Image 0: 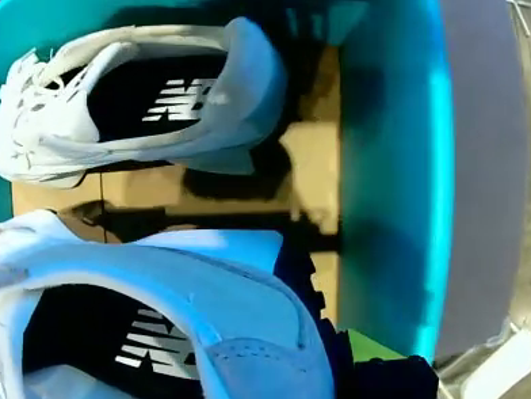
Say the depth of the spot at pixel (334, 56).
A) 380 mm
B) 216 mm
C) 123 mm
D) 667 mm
B
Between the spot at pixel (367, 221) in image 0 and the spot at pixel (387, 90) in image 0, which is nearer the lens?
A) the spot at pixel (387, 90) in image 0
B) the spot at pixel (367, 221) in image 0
A
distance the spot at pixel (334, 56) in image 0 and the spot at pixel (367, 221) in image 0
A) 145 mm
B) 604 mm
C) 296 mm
A
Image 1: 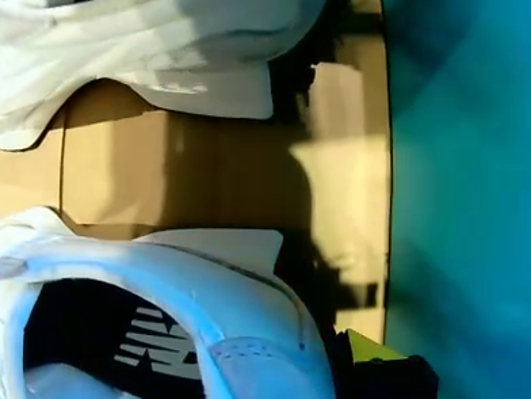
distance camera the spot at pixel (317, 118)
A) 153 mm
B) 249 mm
A
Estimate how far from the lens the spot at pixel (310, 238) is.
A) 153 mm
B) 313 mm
A
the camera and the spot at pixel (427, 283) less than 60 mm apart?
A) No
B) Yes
A
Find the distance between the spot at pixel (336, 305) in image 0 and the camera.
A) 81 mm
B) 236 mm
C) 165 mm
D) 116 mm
B
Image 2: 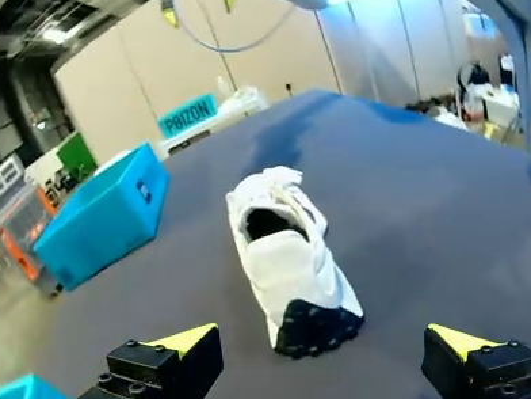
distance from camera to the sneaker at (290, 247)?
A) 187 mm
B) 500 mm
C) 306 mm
A
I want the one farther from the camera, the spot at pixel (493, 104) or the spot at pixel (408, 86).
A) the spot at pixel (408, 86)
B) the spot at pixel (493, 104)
A
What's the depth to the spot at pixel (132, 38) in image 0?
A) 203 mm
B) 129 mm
B
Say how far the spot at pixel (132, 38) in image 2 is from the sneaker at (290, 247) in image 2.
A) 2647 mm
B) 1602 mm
A
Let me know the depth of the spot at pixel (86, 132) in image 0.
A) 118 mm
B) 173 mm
A
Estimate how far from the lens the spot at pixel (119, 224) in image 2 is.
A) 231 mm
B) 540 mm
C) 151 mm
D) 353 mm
B
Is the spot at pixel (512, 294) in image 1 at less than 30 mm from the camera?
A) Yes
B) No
B
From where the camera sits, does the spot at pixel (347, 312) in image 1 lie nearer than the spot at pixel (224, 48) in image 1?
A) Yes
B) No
B
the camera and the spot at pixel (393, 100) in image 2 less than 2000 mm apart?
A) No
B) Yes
A
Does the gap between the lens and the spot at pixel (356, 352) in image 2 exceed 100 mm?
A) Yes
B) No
A
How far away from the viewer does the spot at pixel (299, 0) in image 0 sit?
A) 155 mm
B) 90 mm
A
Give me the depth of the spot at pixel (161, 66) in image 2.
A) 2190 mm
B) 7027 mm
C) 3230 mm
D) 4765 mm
A
